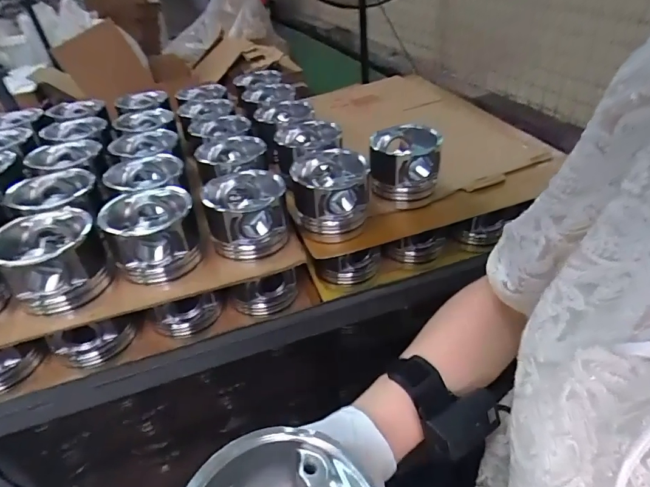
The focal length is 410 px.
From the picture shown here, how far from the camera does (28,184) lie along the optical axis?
2.044 feet

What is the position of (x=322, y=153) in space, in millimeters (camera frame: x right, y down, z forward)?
(-3, -140, 636)

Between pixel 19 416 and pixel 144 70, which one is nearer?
pixel 19 416

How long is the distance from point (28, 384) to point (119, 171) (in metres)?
0.33

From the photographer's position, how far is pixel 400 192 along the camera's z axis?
2.136 ft

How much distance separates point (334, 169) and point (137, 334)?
1.271 ft

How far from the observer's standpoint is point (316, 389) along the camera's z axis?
788mm

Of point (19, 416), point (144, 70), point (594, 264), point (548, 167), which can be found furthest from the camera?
point (144, 70)

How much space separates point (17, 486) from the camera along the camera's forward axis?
1.967 feet

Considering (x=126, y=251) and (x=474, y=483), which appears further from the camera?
(x=126, y=251)

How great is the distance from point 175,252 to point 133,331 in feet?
0.54

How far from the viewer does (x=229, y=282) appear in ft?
1.84

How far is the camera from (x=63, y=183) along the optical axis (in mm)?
634

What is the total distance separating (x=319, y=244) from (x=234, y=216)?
0.497 feet

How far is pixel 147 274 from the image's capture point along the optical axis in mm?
533

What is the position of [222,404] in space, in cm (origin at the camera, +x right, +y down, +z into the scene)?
(-18.7, 29.4, 74.7)

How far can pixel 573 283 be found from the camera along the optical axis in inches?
10.02

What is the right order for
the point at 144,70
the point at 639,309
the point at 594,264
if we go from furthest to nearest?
the point at 144,70, the point at 594,264, the point at 639,309

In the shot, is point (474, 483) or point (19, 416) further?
point (19, 416)

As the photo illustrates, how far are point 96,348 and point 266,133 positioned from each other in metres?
0.46

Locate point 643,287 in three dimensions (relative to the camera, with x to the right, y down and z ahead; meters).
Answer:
(0.164, 0.023, 0.211)

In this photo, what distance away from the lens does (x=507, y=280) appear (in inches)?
14.21

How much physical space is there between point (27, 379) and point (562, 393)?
650 millimetres
